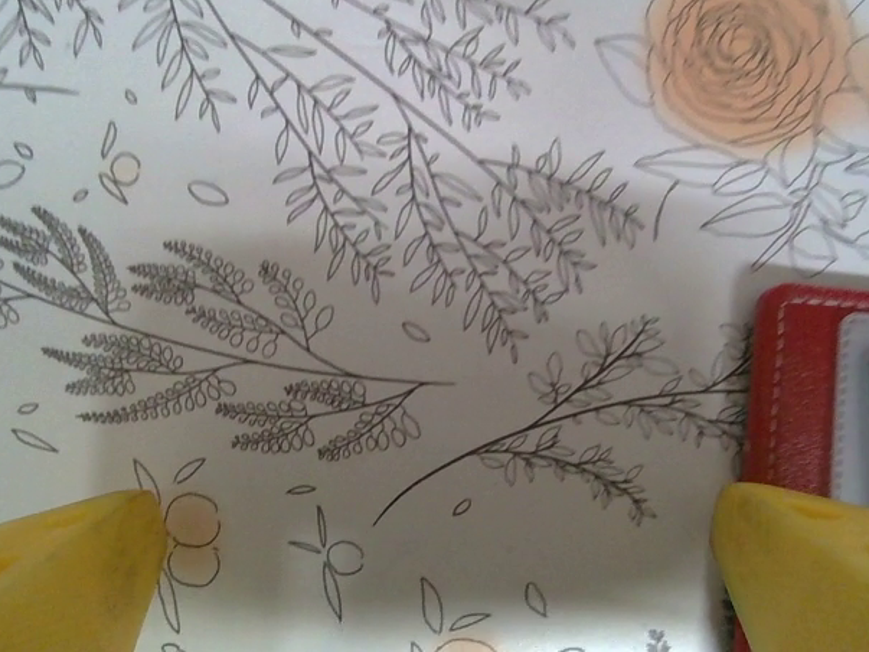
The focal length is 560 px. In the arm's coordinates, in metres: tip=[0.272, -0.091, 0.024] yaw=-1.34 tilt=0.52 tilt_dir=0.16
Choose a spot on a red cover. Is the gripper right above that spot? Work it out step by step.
Red cover: pixel (797, 319)
Where the gripper would land: (437, 494)
Offset right in the picture ≈ 0.066 m
Offset up in the picture ≈ 0.032 m
Picture right, in the arm's axes = (cos(yaw), sin(yaw)) = (cos(-1.34), sin(-1.34)) = (0.229, -0.973)
Picture up, in the arm's axes = (-sin(yaw), cos(yaw)) = (0.973, 0.229)
Move = offset right × picture right + offset up × picture up = 0.066 × (0.229, -0.973) + 0.032 × (0.973, 0.229) = (0.046, -0.057) m
Target = tip + move = (0.272, -0.091) + (0.046, -0.057) = (0.318, -0.148) m
Length of the move = √(0.046² + (-0.057)²) = 0.073 m
Lined up (within 0.02 m)? 0.073 ≥ 0.02, so no
